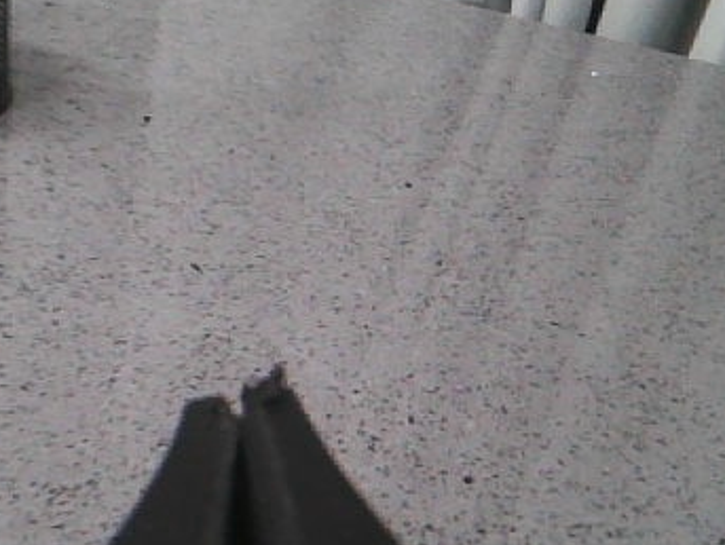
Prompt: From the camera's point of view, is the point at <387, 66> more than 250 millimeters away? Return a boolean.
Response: true

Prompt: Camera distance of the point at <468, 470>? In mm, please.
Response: approx. 323 millimeters

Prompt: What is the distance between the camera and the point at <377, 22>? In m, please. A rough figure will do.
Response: approx. 0.61 meters

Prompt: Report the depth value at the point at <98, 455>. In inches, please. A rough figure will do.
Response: approx. 12 inches

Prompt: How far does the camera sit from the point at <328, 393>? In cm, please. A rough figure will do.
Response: approx. 34 centimeters

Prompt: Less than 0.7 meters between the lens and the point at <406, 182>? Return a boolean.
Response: true

